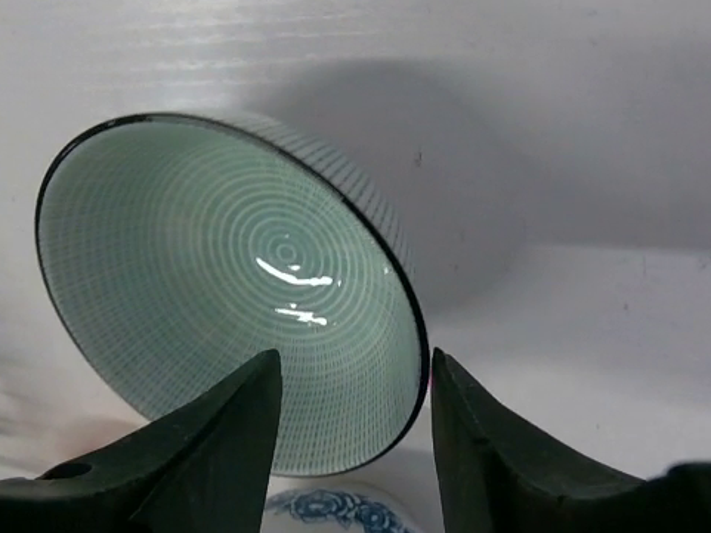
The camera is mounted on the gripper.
Distance of the point at (181,471) from the lens, in cm? Tell me briefly.
The camera is 7.6cm from the point at (181,471).
Tell me how far into the scene the point at (185,346) sits, measured from the camera. (in cm) Tell me briefly.
Somewhere near 17.8cm.
Between the point at (181,471) and the point at (14,50), what's the distance, in cm? Tell me briefly.
They're about 18.2cm apart.
Which sits further from the lens, the point at (238,493) or the point at (464,341)? Tell me briefly.
The point at (464,341), by depth.
In three-dimensional space, how far apart are the point at (185,346) and the point at (695,167), in cm? Tell me briefly.
approx 15.0cm
camera distance: the point at (14,50) less than the point at (695,167)?
No
